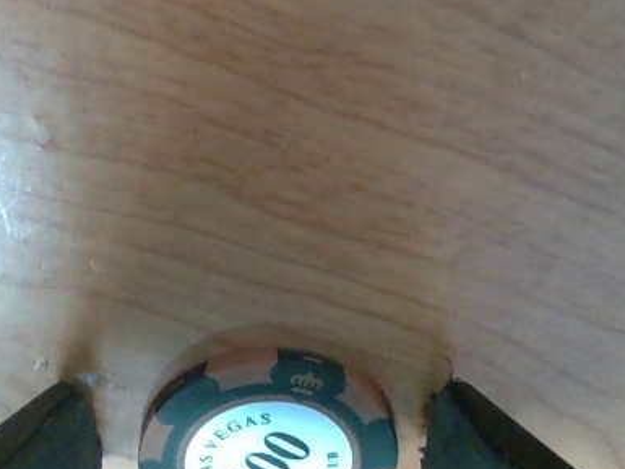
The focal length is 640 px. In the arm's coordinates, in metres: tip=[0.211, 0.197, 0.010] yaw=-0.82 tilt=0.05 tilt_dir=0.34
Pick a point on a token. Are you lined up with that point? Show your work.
Token: at (268, 447)
Where the gripper would land: (259, 415)
Gap right in the image ~ 0.001 m
Gap up in the image ~ -0.001 m
Image right, in the arm's axes = (cos(yaw), sin(yaw)) = (cos(-0.82), sin(-0.82)) = (0.682, -0.731)
Image up, in the arm's axes = (-sin(yaw), cos(yaw)) = (0.731, 0.682)
Move = gap right * image right + gap up * image up = 0.001 * (0.682, -0.731) + (-0.001) * (0.731, 0.682) = (0.000, -0.001) m
Target = tip + move = (0.211, 0.197) + (0.000, -0.001) = (0.211, 0.196) m
Distance to move = sqrt(0.000**2 + (-0.001)**2) = 0.001 m
Lined up (within 0.02 m)? 0.001 < 0.02, so yes
